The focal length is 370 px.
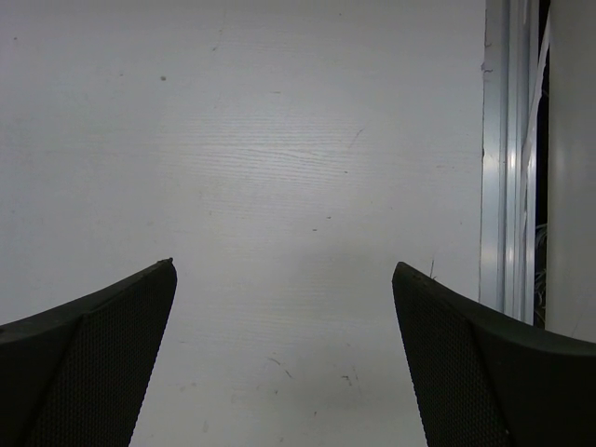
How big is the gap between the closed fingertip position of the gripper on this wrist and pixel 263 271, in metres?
0.291

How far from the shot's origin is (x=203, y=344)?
43.8 cm

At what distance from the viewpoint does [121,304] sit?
0.342 feet

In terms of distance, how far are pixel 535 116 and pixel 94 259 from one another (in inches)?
22.49

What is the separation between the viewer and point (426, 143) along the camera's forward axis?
0.426m

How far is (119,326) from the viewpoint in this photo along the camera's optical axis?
0.339ft

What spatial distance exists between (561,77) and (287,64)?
32.8 centimetres

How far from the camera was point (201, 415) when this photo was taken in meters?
0.435

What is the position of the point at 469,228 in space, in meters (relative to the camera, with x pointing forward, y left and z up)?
(0.419, -0.198, 0.001)

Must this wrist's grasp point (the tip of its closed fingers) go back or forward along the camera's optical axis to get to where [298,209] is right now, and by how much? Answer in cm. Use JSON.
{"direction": "forward", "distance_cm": 28.6}

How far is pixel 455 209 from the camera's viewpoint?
0.421 meters

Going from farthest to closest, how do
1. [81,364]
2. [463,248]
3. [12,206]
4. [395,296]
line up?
[12,206]
[463,248]
[395,296]
[81,364]

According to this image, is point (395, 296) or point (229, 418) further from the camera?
point (229, 418)

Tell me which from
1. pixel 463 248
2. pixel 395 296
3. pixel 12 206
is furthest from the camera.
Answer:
pixel 12 206

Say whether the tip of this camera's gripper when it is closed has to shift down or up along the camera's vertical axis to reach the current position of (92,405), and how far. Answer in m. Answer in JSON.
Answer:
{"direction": "down", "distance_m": 0.028}

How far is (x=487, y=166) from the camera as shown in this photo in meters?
0.423

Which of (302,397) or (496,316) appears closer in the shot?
(496,316)

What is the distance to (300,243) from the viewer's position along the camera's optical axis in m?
0.434

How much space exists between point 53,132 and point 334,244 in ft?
1.265

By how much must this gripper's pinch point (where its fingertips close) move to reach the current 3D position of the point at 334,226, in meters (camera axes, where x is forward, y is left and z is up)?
(0.282, -0.049, 0.019)

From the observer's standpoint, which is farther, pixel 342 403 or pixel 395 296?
pixel 342 403

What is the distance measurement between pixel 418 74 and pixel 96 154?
409 mm

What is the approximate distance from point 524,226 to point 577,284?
0.082 meters

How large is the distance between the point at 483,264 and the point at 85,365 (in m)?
0.428

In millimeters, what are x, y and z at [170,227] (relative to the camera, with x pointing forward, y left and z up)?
(446, 156, 2)

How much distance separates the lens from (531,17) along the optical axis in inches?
17.40

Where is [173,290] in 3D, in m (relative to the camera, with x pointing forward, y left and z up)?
(0.146, 0.050, -0.024)
